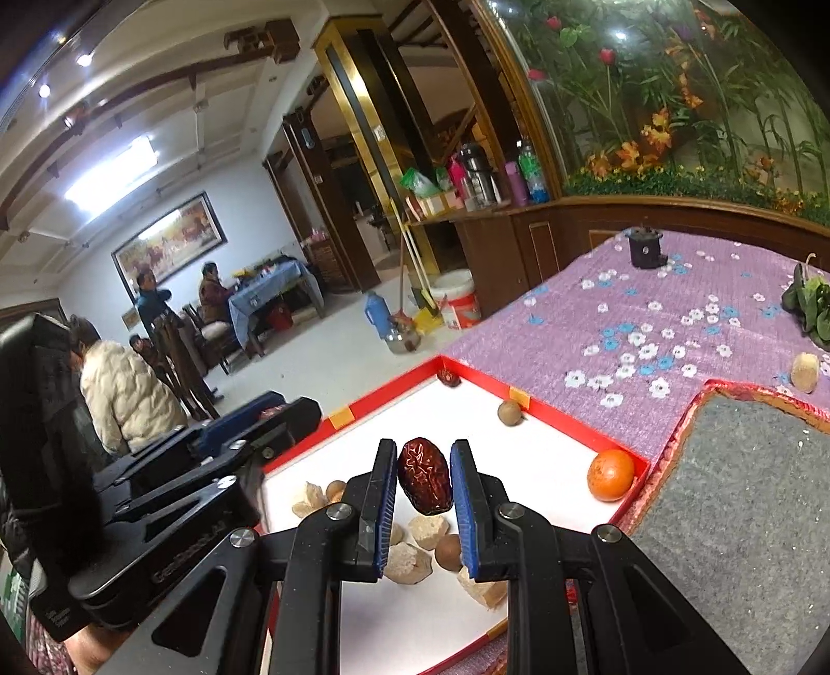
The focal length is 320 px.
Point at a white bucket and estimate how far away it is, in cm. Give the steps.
Location: (454, 289)
Opposite edges: (438, 304), (475, 295)
Apparent size = √((475 − 438)² + (304 − 295)²) = 38 px
Real size ≈ 25.3 cm
Distance from the camera = focal length × real size ÷ apparent size = 320 × 25.3 ÷ 38 = 213.1 cm
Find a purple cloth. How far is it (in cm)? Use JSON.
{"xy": [612, 343], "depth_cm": 32.0}
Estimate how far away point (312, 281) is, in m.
3.503
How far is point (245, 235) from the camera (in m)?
4.237
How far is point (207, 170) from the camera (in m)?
3.520
